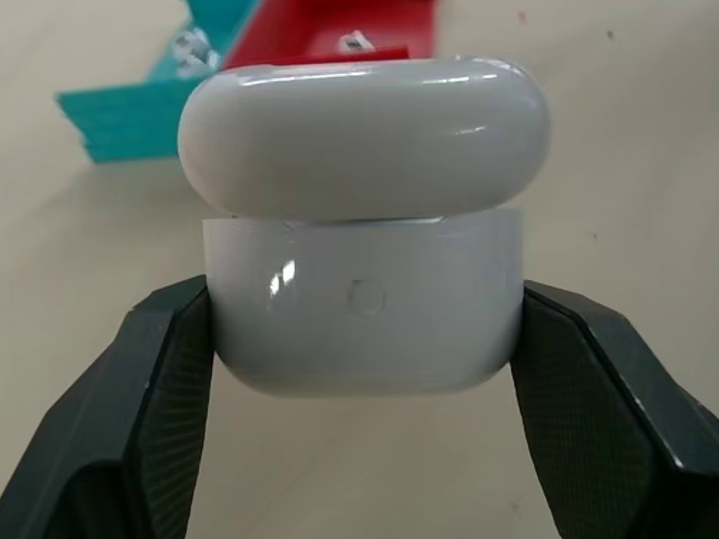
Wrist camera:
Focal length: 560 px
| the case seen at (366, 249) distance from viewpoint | 82 mm |
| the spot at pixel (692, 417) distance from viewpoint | 64 mm |
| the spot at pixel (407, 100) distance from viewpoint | 76 mm |
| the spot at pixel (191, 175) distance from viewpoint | 82 mm |
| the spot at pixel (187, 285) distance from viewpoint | 93 mm |
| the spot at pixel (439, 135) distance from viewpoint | 76 mm |
